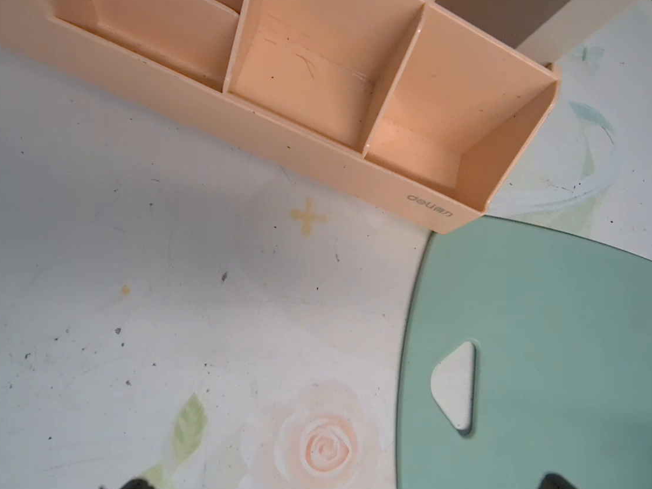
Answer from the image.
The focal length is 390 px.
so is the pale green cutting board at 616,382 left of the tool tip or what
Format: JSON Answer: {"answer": false}
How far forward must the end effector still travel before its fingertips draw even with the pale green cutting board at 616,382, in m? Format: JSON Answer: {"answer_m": 0.171}
